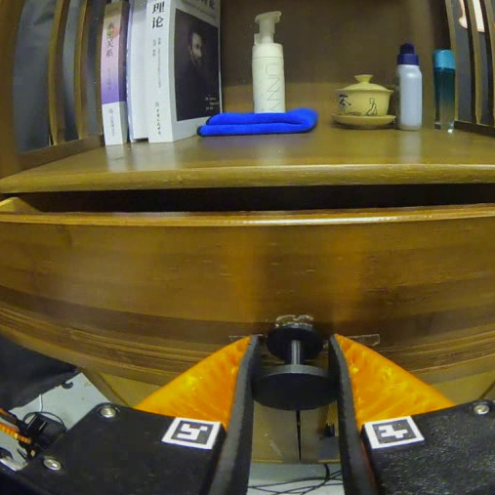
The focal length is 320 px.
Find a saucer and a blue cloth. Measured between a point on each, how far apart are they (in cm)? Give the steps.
Saucer: pixel (359, 122), depth ~ 39.2 cm
Blue cloth: pixel (295, 122), depth ~ 36.7 cm
Offset across the image ~ 8.4 cm
Depth offset = 39.2 - 36.7 = 2.5 cm
Distance = sqrt(offset across the image**2 + depth offset**2) = sqrt(8.4**2 + 2.5**2) = 8.8 cm
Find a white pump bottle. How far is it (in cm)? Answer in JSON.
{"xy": [268, 51], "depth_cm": 38.2}
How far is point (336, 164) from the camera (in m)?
0.19
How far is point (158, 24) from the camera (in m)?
0.30
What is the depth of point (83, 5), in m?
0.26
